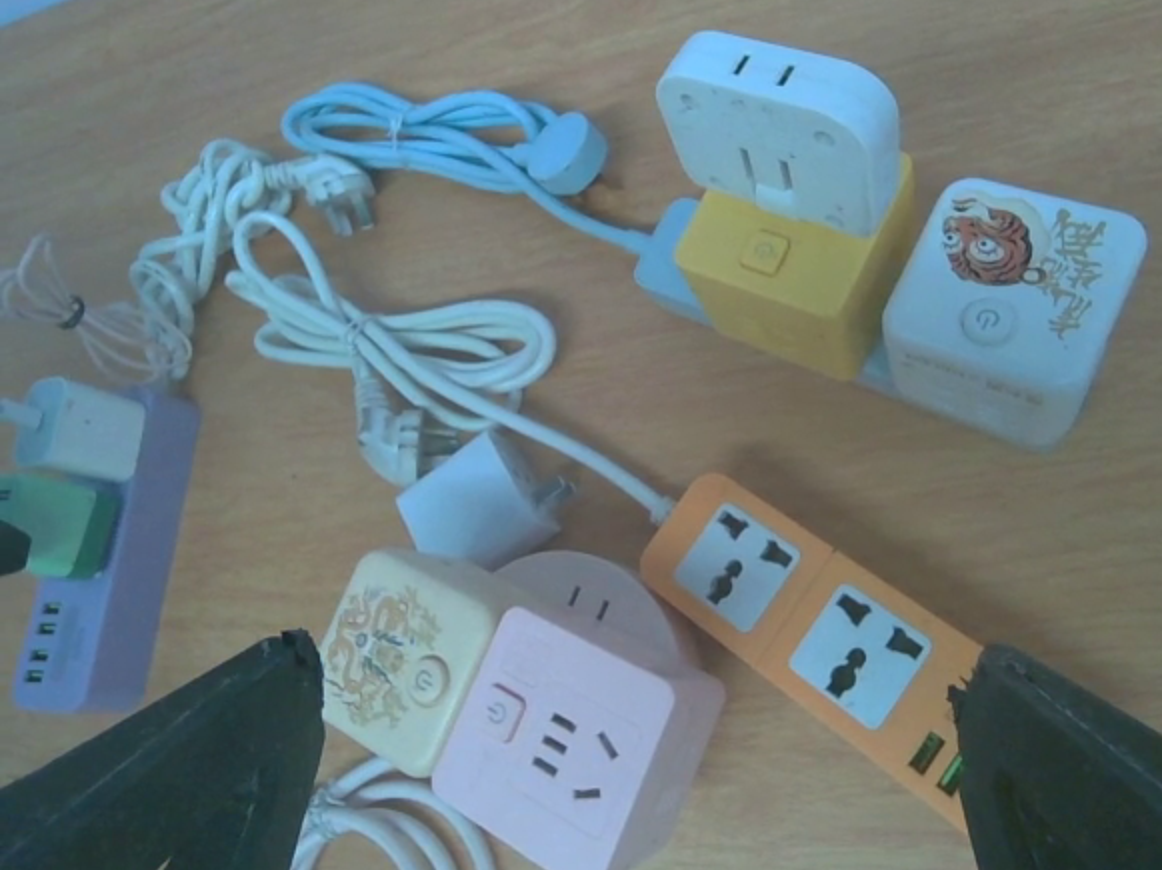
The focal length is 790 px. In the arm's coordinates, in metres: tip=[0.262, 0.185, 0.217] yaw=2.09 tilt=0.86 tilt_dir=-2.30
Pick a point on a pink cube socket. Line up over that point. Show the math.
Pink cube socket: pixel (571, 735)
Where the gripper would land: (834, 690)
Gap right in the image ≈ -0.065 m
Gap up in the image ≈ -0.011 m
Image right, in the arm's axes = (cos(yaw), sin(yaw)) = (cos(2.09), sin(2.09)) = (-0.496, 0.868)
Image up, in the arm's axes = (-sin(yaw), cos(yaw)) = (-0.868, -0.496)
Move = gap right * image right + gap up * image up = -0.065 * (-0.496, 0.868) + (-0.011) * (-0.868, -0.496) = (0.042, -0.051) m
New position = tip + move = (0.262, 0.185) + (0.042, -0.051) = (0.304, 0.134) m
Distance to move = sqrt(0.042^2 + (-0.051)^2) = 0.066 m
Lined up already (within 0.02 m)? 0.066 >= 0.02, so no
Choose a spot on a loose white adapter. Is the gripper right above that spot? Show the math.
Loose white adapter: pixel (473, 505)
Where the gripper would land: (834, 690)
Gap right in the image ≈ -0.138 m
Gap up in the image ≈ 0.072 m
Image right, in the arm's axes = (cos(yaw), sin(yaw)) = (cos(2.09), sin(2.09)) = (-0.496, 0.868)
Image up, in the arm's axes = (-sin(yaw), cos(yaw)) = (-0.868, -0.496)
Move = gap right * image right + gap up * image up = -0.138 * (-0.496, 0.868) + 0.072 * (-0.868, -0.496) = (0.006, -0.155) m
New position = tip + move = (0.262, 0.185) + (0.006, -0.155) = (0.268, 0.030) m
Distance to move = sqrt(0.006^2 + (-0.155)^2) = 0.155 m
Lined up (within 0.02 m)? 0.155 >= 0.02, so no
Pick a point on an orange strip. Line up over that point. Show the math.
Orange strip: pixel (821, 627)
Where the gripper would land: (834, 690)
Gap right in the image ≈ -0.002 m
Gap up in the image ≈ 0.020 m
Image right, in the arm's axes = (cos(yaw), sin(yaw)) = (cos(2.09), sin(2.09)) = (-0.496, 0.868)
Image up, in the arm's axes = (-sin(yaw), cos(yaw)) = (-0.868, -0.496)
Move = gap right * image right + gap up * image up = -0.002 * (-0.496, 0.868) + 0.020 * (-0.868, -0.496) = (-0.016, -0.012) m
New position = tip + move = (0.262, 0.185) + (-0.016, -0.012) = (0.246, 0.173) m
Distance to move = sqrt((-0.016)^2 + (-0.012)^2) = 0.02000 m
Lined up already (within 0.02 m)? 0.02000 >= 0.02, so no
